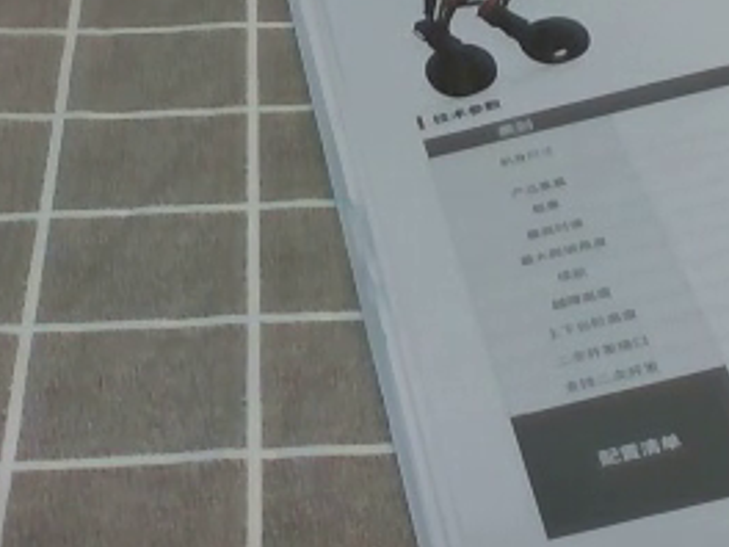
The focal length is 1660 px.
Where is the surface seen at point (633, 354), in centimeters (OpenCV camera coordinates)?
(5.7, 1.7, 35.7)

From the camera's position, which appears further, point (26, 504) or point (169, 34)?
point (169, 34)

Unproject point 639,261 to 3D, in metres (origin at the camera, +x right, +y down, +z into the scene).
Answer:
(0.062, -0.003, 0.376)

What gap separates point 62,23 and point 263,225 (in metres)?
0.112

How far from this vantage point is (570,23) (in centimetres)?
44.6

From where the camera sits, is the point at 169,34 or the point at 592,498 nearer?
the point at 592,498

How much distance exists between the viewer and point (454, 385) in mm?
357

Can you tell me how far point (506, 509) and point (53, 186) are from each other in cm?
15.4

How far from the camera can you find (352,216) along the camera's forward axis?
40.2cm

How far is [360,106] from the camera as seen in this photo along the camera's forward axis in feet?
1.427

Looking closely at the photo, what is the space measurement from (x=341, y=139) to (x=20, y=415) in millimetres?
116

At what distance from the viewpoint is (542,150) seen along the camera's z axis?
409mm

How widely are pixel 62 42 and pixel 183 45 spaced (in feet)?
0.114

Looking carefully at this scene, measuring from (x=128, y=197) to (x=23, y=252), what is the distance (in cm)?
3.1

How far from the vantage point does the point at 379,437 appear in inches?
13.76

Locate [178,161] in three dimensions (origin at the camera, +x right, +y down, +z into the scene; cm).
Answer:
(-4.8, -2.9, 42.4)

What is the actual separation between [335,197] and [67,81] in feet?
0.300

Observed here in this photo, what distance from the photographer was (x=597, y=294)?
0.371m

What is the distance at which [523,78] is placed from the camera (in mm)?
431

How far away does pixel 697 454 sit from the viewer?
0.336 m
